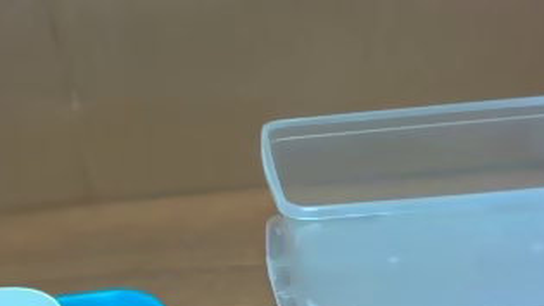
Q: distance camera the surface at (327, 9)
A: 0.589 meters
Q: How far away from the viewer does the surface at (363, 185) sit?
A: 0.524 meters
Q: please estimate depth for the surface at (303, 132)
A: 0.497 meters
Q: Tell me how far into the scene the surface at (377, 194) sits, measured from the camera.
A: 0.530 meters
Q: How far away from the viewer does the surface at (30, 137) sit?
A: 0.603 meters
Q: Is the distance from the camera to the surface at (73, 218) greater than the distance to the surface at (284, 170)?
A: yes
